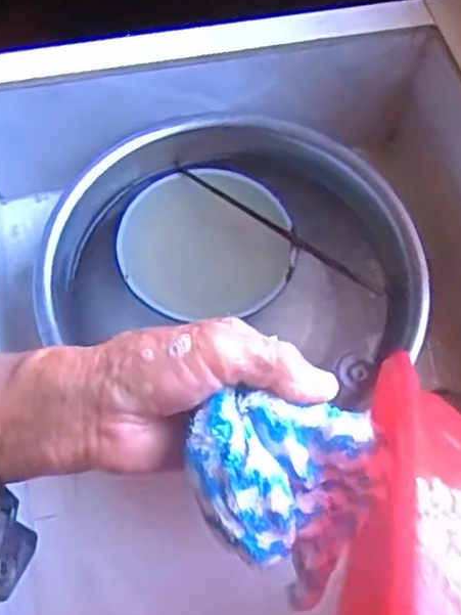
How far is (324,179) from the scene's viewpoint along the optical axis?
0.692 metres

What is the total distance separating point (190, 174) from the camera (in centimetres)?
73.1

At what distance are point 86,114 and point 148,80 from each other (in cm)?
7.3

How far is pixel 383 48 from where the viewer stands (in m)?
0.678

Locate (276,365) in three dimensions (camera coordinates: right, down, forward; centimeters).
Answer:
(2.0, 2.4, 30.5)

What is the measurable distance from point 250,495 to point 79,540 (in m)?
0.401

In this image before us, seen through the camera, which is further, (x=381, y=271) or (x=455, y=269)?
(x=455, y=269)

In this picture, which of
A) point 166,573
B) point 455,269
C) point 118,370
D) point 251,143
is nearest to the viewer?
point 118,370

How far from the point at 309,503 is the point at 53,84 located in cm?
45.5

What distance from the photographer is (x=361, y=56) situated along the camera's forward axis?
2.247 ft

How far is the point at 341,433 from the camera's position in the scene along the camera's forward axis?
1.007ft

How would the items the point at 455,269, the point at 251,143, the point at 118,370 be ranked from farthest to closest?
the point at 455,269 → the point at 251,143 → the point at 118,370

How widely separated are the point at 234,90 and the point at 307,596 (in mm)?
491

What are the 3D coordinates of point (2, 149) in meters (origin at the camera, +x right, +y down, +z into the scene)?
(-0.227, -0.158, 0.692)

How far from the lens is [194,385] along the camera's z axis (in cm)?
30.3

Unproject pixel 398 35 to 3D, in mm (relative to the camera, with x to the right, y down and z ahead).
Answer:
(165, -267, 667)

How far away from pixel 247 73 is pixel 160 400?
1.498 ft

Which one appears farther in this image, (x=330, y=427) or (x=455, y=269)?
(x=455, y=269)

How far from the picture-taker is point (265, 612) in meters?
0.599

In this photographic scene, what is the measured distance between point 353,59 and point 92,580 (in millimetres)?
540

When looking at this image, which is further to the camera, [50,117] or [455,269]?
[455,269]

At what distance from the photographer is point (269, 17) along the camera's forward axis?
649 mm

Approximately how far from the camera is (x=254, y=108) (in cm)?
72.1
